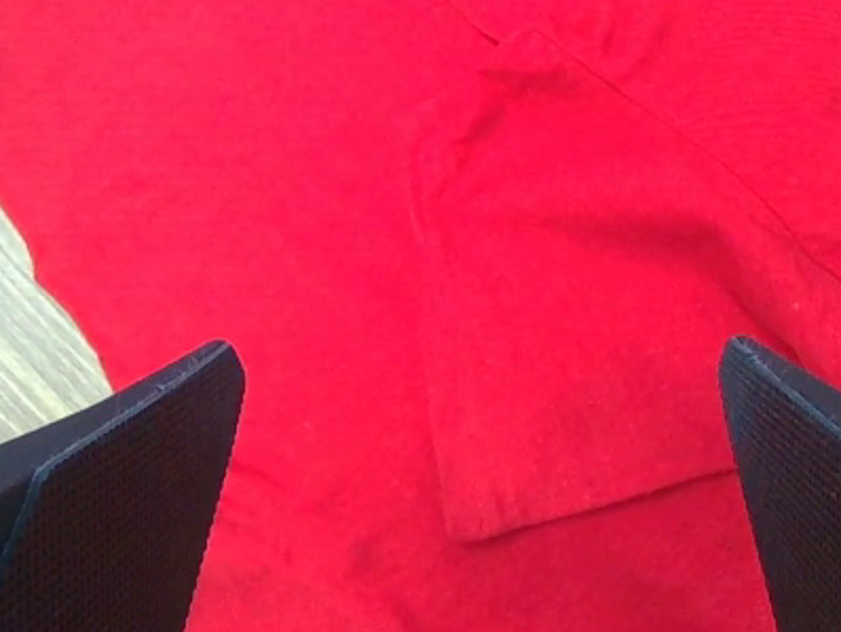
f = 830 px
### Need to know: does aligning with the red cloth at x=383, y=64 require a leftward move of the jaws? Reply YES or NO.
YES

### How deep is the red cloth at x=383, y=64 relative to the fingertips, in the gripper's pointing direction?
0.208 metres

